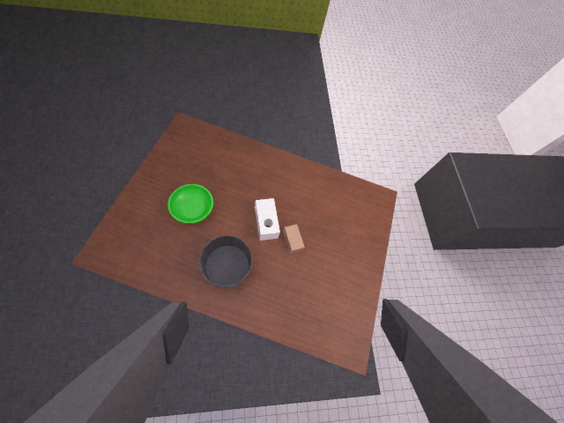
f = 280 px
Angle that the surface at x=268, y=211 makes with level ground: 0 degrees
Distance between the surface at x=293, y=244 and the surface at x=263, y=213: 8.5 cm
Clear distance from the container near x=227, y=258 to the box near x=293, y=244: 8.1 cm
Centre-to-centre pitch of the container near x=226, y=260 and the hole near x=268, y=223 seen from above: 10.9 cm
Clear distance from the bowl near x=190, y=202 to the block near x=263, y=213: 8.5 cm
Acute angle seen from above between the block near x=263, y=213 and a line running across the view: 80 degrees
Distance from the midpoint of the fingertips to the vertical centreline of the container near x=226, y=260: 12.9 cm
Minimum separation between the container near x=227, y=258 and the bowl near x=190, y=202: 5.5 cm
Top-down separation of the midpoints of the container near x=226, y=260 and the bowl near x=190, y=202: 14.4 cm
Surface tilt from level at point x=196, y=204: 0 degrees
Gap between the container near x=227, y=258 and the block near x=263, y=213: 3.5 cm
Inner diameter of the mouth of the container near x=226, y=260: 9.0 cm
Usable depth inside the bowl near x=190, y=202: 2.0 cm
